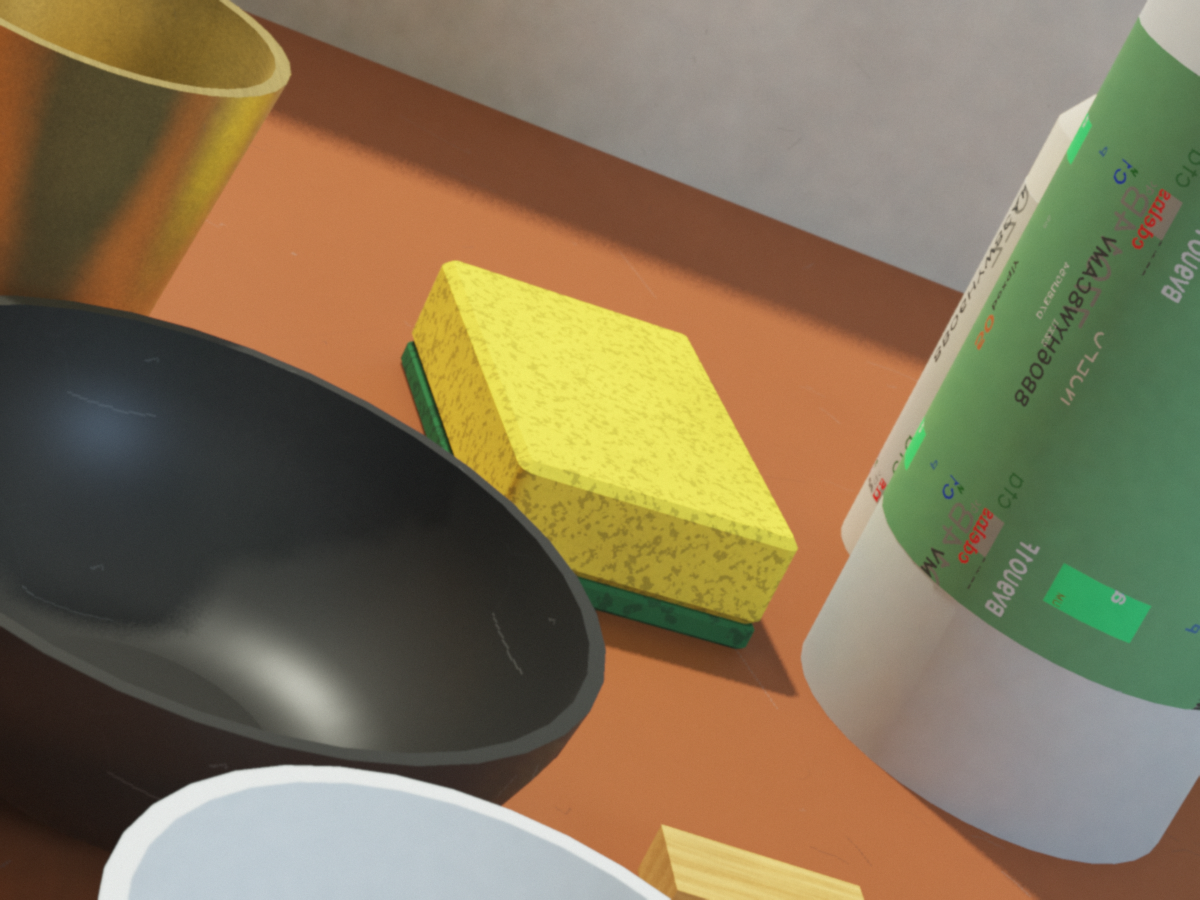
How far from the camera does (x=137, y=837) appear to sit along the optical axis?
311 millimetres

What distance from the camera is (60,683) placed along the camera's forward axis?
0.393m

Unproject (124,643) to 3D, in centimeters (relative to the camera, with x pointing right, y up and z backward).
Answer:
(-8.3, -3.4, -49.0)

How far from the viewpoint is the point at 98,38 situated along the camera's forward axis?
0.560 meters

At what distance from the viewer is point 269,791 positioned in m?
0.332

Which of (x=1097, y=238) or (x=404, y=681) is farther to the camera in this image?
(x=1097, y=238)

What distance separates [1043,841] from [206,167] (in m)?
0.220

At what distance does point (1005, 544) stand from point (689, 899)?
0.386ft

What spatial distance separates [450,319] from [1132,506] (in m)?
0.168

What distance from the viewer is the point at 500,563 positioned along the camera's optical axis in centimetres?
49.7

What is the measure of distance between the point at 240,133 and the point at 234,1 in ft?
1.135

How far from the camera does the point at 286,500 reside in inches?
20.20

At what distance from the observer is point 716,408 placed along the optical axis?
64.4 centimetres

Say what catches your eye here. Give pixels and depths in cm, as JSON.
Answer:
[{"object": "bowl", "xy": [254, 582], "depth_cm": 50.9}]

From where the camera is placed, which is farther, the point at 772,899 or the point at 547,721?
the point at 772,899

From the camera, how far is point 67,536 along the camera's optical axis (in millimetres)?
498

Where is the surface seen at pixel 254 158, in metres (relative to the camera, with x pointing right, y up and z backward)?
(-0.091, 0.077, -0.744)

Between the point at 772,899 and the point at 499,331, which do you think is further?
the point at 499,331
